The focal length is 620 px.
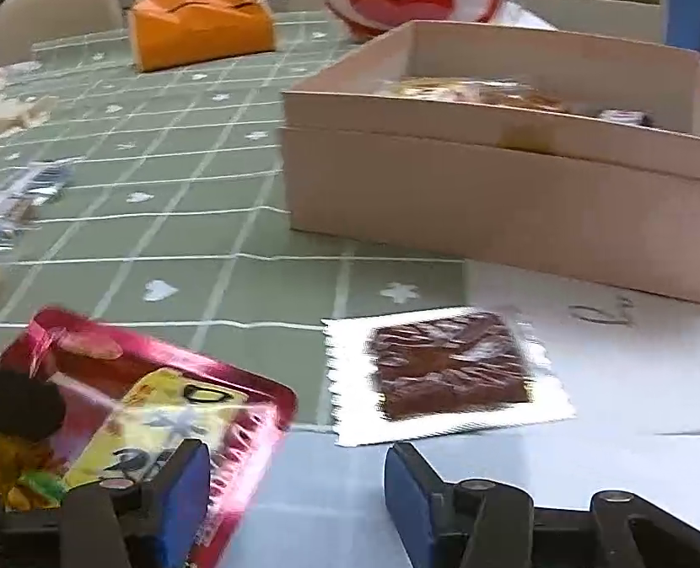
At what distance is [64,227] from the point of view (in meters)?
0.321

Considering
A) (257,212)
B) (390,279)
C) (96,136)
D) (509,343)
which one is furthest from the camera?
(96,136)

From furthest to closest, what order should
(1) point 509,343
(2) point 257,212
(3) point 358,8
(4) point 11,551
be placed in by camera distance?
(3) point 358,8 > (2) point 257,212 > (1) point 509,343 > (4) point 11,551

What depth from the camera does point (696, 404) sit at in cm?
18.7

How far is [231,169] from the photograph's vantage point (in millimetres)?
370

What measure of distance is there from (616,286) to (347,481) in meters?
0.146

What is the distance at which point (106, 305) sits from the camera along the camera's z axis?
9.97 inches

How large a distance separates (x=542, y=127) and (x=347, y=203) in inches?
3.72

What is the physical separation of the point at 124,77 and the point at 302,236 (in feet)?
1.491

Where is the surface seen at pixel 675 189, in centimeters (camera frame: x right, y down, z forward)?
(12.6, -3.7, 21.8)

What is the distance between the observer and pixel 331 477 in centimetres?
17.3

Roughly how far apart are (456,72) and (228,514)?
1.136ft

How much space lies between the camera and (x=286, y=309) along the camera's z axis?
243 millimetres

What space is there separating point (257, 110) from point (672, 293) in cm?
34.1

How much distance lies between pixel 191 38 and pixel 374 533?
60.7 centimetres

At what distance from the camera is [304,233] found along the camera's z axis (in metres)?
0.296

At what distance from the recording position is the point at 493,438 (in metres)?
0.183

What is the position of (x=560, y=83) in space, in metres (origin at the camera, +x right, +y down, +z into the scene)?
(0.142, -0.133, 0.389)

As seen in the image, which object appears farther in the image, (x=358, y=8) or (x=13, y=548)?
(x=358, y=8)

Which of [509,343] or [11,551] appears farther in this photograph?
[509,343]

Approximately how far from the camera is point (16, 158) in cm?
43.9

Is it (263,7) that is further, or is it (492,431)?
(263,7)

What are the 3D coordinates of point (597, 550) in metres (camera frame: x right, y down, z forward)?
(0.035, 0.037, 0.078)
